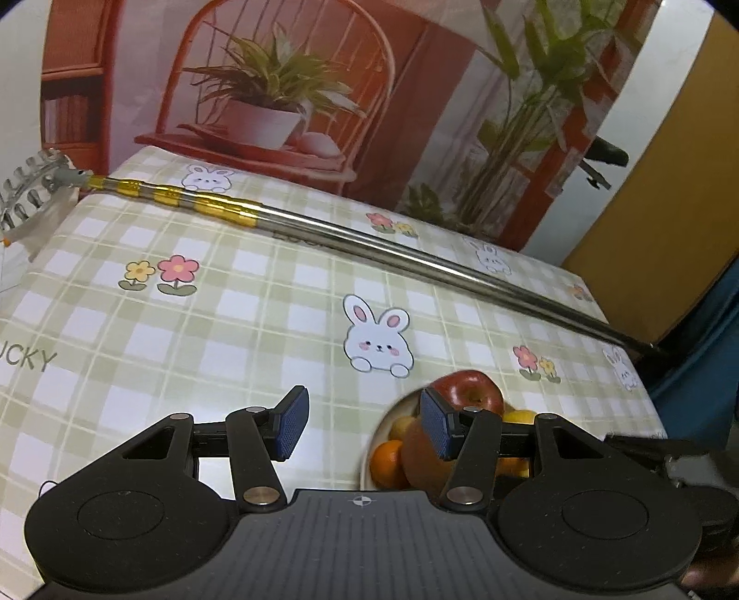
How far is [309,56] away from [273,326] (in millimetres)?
493

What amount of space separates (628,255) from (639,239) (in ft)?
0.154

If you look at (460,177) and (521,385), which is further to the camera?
(460,177)

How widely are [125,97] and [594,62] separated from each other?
976 mm

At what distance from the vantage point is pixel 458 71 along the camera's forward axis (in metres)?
0.525

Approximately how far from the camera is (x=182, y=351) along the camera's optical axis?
250 millimetres

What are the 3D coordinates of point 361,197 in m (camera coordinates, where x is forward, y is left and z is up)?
(0.729, 0.004, 0.251)

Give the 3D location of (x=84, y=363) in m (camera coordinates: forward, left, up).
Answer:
(0.202, 0.216, -0.040)

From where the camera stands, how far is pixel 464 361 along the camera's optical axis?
1.188 feet

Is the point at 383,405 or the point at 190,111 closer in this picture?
the point at 383,405

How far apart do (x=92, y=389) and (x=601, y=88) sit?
100.8cm

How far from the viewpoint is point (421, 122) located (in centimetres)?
60.8

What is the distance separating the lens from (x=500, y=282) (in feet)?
1.490

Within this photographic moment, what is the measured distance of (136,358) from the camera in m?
0.227

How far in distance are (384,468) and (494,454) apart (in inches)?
6.32

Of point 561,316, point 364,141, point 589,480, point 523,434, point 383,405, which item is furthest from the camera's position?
point 364,141

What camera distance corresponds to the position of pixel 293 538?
4.9cm

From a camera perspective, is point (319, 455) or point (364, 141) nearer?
point (319, 455)

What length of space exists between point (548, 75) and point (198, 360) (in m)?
0.796

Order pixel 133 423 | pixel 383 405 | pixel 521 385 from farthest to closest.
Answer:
pixel 521 385 → pixel 383 405 → pixel 133 423

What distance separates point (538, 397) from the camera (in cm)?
36.5

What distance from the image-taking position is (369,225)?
48.4 cm

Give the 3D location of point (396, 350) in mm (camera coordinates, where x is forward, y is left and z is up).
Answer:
(338, -33, -37)
